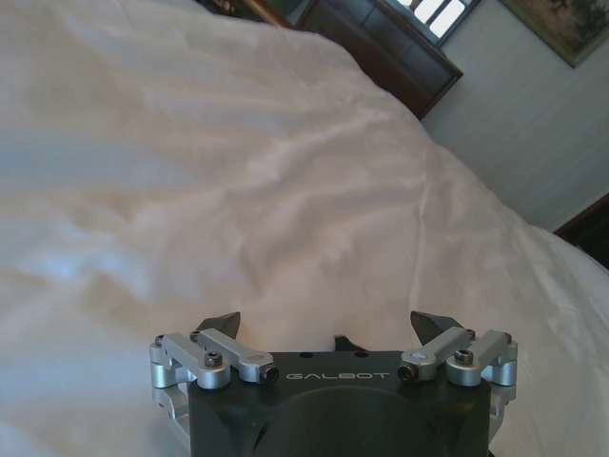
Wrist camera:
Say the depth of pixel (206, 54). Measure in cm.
Seen from the camera, pixel (206, 54) lies at a depth of 46.4 cm.

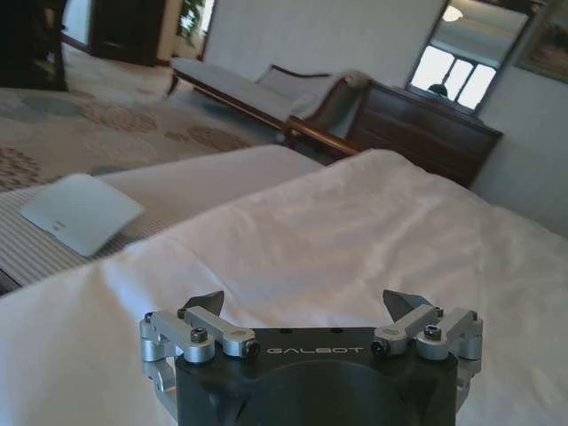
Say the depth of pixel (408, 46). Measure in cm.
Seen from the camera, pixel (408, 46) lies at a depth of 320.9 cm.

